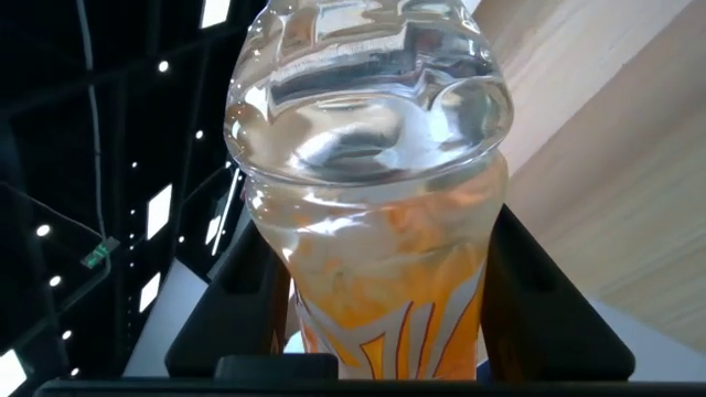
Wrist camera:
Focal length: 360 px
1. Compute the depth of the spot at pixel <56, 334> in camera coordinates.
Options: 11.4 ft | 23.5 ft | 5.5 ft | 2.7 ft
11.4 ft
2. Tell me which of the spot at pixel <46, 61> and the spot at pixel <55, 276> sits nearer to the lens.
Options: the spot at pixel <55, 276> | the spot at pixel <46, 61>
the spot at pixel <46, 61>
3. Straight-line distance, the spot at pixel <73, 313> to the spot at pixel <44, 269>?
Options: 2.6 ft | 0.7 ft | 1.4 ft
2.6 ft
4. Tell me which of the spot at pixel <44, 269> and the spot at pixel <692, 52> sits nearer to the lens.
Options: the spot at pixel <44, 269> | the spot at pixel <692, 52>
the spot at pixel <692, 52>
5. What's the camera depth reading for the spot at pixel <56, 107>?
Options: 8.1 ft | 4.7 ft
8.1 ft
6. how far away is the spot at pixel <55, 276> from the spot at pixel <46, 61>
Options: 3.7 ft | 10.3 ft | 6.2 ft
6.2 ft
